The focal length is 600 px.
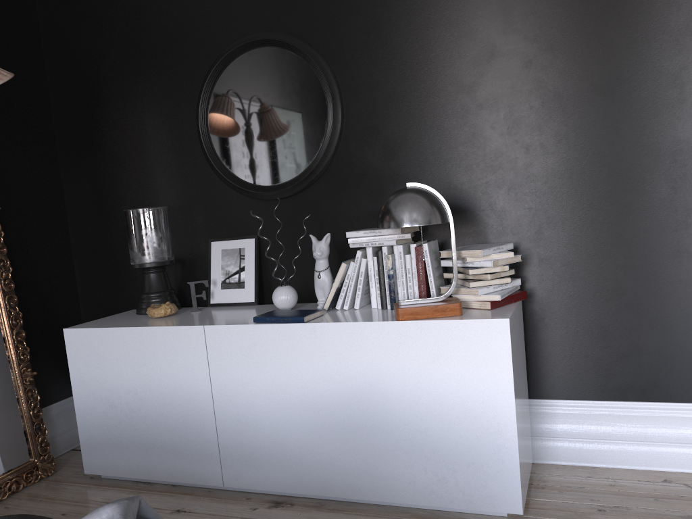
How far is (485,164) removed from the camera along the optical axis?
302 cm

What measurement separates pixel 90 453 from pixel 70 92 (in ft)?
7.47

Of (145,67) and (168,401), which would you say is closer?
(168,401)

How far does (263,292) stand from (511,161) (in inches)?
62.9

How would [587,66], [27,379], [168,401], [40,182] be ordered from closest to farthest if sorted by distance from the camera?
1. [587,66]
2. [168,401]
3. [27,379]
4. [40,182]

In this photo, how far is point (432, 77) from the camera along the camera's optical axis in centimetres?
305

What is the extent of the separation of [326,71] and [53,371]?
2.57 metres

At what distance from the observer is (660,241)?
9.11ft

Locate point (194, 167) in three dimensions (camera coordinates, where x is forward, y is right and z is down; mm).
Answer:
(3634, -920, -628)

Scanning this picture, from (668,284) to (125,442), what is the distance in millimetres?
2872

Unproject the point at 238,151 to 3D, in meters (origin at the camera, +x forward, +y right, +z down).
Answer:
(3.48, -0.62, -0.69)

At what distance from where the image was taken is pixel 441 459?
261cm

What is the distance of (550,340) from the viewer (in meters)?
3.01

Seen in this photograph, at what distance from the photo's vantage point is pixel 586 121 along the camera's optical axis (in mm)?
2822

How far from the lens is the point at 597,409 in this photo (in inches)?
116

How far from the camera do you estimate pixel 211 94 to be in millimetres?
3489

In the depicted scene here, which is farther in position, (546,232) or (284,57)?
(284,57)

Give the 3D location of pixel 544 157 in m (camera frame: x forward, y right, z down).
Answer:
(2.91, 0.96, -0.56)

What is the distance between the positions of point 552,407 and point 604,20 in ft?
6.12

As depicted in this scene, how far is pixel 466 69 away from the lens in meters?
2.99

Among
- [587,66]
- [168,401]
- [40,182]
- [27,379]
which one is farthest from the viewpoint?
[40,182]

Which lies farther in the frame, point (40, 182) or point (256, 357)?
point (40, 182)

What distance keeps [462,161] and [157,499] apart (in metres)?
2.33
